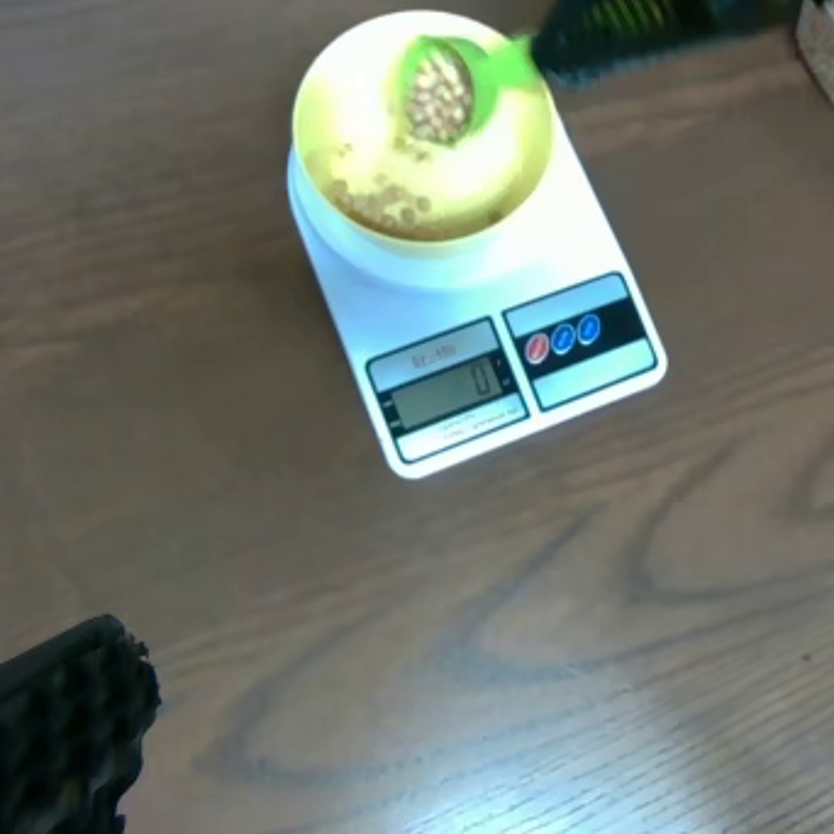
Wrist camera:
Does the white scale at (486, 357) appear on the left or right relative to the tool tip?
Answer: left
Does the end effector have to travel left to line up with the pale yellow bowl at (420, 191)? True or false?
Answer: True.
Along the gripper's pointing direction, how far is the fingertip plane from the white scale? Use m. Number only.
Answer: 0.294
Measured only along the gripper's pointing direction, how far away from the fingertips is the pale yellow bowl? Use m. Number only.
Answer: 0.317
